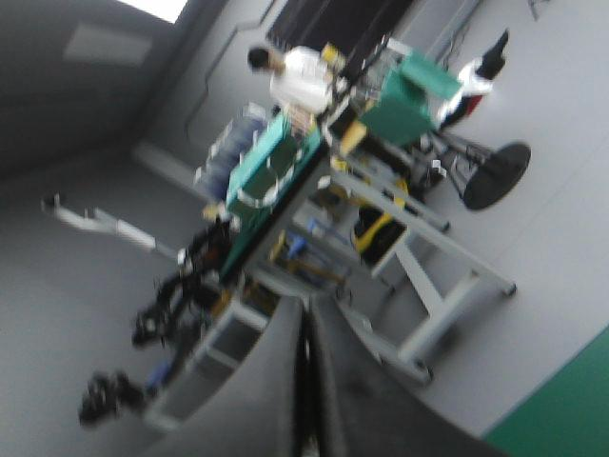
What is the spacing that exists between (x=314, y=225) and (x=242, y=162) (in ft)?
9.24

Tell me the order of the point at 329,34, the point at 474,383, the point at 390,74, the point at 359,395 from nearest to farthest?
the point at 359,395 < the point at 474,383 < the point at 390,74 < the point at 329,34

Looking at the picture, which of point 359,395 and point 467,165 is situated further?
point 467,165

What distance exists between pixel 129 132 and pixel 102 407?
154.50 inches

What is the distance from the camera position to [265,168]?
2047 millimetres

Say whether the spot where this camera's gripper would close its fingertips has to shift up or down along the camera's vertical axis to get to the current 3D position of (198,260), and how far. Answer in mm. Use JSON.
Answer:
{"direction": "down", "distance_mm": 208}

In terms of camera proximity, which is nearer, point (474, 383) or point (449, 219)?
point (474, 383)

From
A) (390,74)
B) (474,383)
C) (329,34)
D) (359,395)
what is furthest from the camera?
(329,34)

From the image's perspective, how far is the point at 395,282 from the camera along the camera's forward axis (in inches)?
128.44

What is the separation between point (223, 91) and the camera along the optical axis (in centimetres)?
526.1

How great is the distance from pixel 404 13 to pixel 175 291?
435.1cm

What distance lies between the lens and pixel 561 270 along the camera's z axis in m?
1.97

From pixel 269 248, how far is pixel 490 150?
1.88m

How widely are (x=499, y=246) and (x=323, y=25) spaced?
348.5 cm

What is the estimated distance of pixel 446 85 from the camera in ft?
10.10

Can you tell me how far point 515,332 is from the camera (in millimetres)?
1966

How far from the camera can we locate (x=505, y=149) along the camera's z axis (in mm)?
3078

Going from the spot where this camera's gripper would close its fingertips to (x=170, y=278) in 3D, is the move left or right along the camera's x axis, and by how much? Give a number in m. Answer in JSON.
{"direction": "left", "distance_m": 0.580}

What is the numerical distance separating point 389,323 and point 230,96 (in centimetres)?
330.1

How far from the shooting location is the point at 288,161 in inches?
80.91

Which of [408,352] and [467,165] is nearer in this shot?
[408,352]

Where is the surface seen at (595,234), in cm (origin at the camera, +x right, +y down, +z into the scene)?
(120.4, 12.1, 194.6)

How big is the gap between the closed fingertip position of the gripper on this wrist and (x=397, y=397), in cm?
4.9

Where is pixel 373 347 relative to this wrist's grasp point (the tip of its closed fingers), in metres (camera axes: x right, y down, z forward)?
(0.347, 0.649, 2.141)

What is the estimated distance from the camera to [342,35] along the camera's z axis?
16.787 feet

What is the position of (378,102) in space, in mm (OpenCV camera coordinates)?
(478, -635, 2906)

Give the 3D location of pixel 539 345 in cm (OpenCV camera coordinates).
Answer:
(91.2, 53.7, 182.0)
